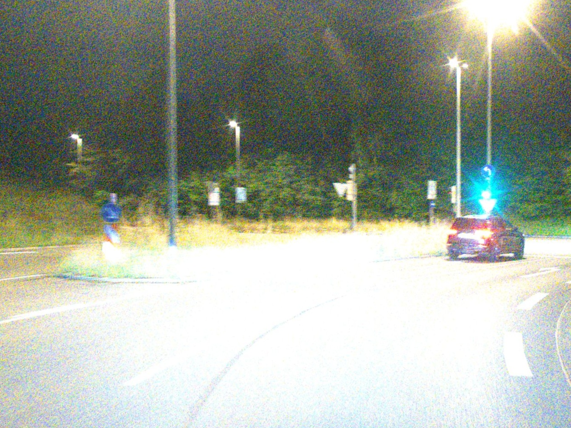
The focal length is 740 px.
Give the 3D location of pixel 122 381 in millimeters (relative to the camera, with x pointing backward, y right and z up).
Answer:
(-6713, -1464, -1442)

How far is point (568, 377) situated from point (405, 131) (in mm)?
63052

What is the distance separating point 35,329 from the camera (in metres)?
9.40

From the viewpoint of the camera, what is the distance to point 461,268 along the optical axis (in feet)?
72.5

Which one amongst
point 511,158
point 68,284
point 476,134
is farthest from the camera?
point 476,134

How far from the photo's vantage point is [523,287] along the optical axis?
17.1 metres

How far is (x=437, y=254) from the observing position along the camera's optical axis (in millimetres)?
27446

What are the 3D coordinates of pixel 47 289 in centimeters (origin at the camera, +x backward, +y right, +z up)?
(-1410, -446, -135)

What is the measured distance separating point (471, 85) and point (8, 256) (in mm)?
53269

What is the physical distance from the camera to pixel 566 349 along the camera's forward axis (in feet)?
29.7

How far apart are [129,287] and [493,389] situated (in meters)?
9.33

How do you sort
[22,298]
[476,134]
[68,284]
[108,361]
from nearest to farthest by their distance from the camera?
[108,361], [22,298], [68,284], [476,134]

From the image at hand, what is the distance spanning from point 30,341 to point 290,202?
66.0 meters

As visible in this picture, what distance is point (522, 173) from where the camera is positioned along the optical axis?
203ft

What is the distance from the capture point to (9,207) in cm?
3176

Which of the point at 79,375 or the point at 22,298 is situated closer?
the point at 79,375

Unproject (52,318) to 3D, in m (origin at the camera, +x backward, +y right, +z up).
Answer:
(-10.28, -3.19, -1.37)

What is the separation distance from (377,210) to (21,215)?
1682 inches

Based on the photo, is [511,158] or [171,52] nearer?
[171,52]

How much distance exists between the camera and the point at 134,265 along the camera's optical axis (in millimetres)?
15946

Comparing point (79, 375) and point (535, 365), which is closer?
point (79, 375)

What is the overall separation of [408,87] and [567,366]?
72.3m

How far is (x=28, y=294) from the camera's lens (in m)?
13.2
